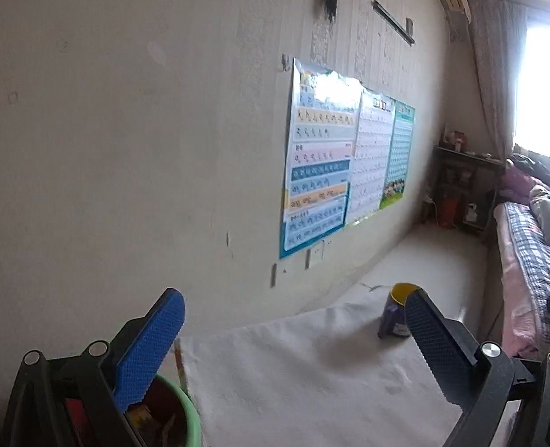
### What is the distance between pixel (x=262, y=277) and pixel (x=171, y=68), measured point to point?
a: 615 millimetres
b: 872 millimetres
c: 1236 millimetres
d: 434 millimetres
a

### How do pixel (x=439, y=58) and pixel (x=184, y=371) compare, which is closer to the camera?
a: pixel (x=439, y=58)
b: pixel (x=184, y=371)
b

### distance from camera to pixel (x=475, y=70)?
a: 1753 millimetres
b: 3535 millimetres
a

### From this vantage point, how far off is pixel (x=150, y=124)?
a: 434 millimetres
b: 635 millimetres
a

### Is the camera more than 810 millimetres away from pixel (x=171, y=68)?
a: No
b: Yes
a

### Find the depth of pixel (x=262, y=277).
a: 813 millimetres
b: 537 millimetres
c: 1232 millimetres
a

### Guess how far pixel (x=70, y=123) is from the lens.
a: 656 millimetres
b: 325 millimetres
b

